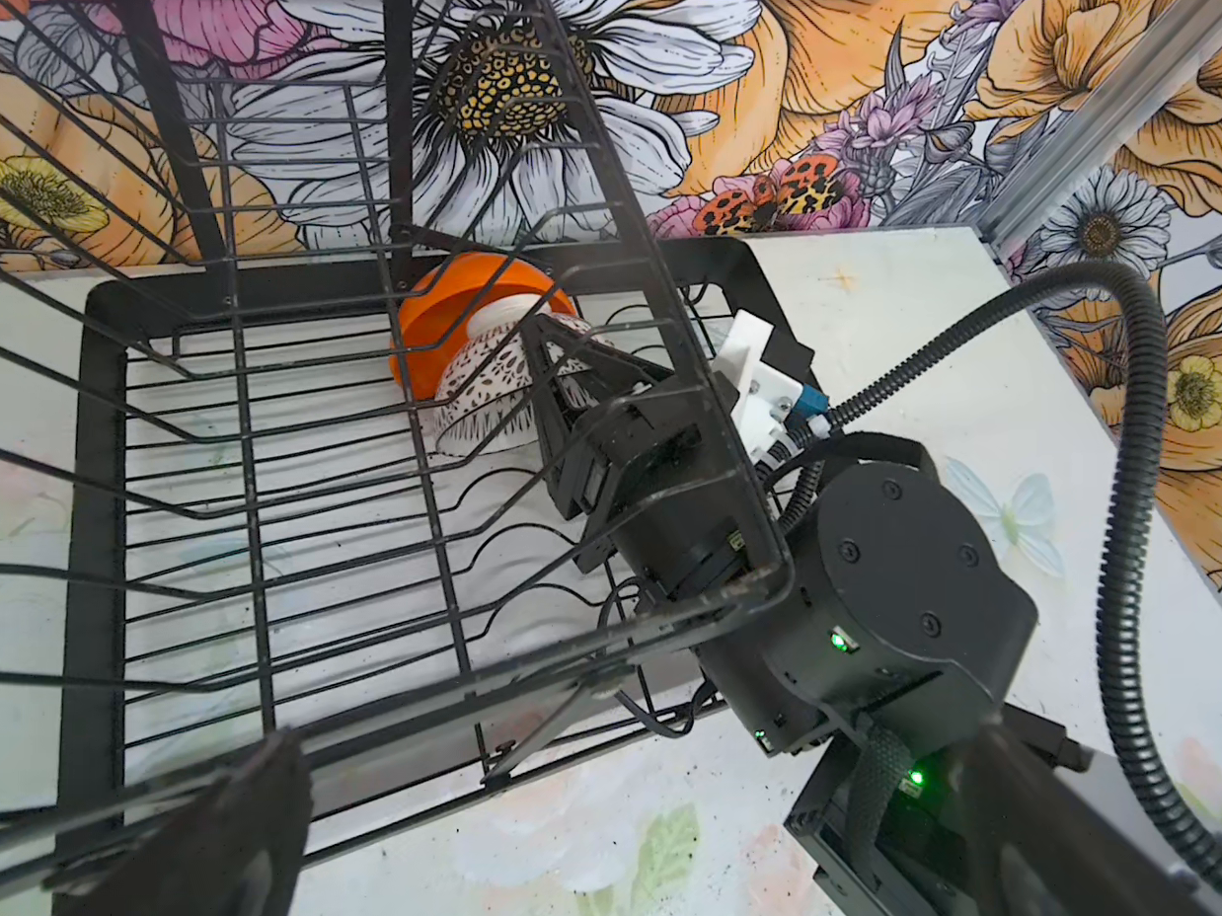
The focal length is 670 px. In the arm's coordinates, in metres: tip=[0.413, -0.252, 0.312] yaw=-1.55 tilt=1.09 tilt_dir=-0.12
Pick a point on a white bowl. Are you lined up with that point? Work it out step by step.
White bowl: pixel (478, 412)
Spot straight below the gripper: (473, 859)
Error right in the picture: about -0.029 m
Error up in the picture: about 0.202 m
Picture right, in the arm's axes = (cos(yaw), sin(yaw)) = (cos(-1.55), sin(-1.55)) = (0.021, -1.000)
Picture up, in the arm's axes = (-sin(yaw), cos(yaw)) = (1.000, 0.021)
Move = error right * picture right + error up * picture up = -0.029 * (0.021, -1.000) + 0.202 * (1.000, 0.021) = (0.201, 0.033) m
Target = tip + move = (0.413, -0.252) + (0.201, 0.033) = (0.614, -0.219) m
Length of the move = sqrt(0.201^2 + 0.033^2) = 0.204 m
Lined up (within 0.02 m)? 0.204 >= 0.02, so no
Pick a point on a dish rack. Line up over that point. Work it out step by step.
Dish rack: pixel (88, 540)
Spot straight below the gripper: (473, 859)
Error right in the picture: about -0.191 m
Error up in the picture: about 0.111 m
Picture right, in the arm's axes = (cos(yaw), sin(yaw)) = (cos(-1.55), sin(-1.55)) = (0.021, -1.000)
Picture up, in the arm's axes = (-sin(yaw), cos(yaw)) = (1.000, 0.021)
Move = error right * picture right + error up * picture up = -0.191 * (0.021, -1.000) + 0.111 * (1.000, 0.021) = (0.107, 0.193) m
Target = tip + move = (0.413, -0.252) + (0.107, 0.193) = (0.520, -0.059) m
Length of the move = sqrt(0.107^2 + 0.193^2) = 0.221 m
Already lined up (within 0.02 m)? 0.221 >= 0.02, so no
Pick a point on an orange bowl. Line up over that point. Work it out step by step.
Orange bowl: pixel (468, 303)
Spot straight below the gripper: (473, 859)
Error right in the picture: about -0.042 m
Error up in the picture: about 0.234 m
Picture right, in the arm's axes = (cos(yaw), sin(yaw)) = (cos(-1.55), sin(-1.55)) = (0.021, -1.000)
Picture up, in the arm's axes = (-sin(yaw), cos(yaw)) = (1.000, 0.021)
Move = error right * picture right + error up * picture up = -0.042 * (0.021, -1.000) + 0.234 * (1.000, 0.021) = (0.233, 0.047) m
Target = tip + move = (0.413, -0.252) + (0.233, 0.047) = (0.646, -0.205) m
Length of the move = sqrt(0.233^2 + 0.047^2) = 0.238 m
Already lined up (within 0.02 m)? 0.238 >= 0.02, so no
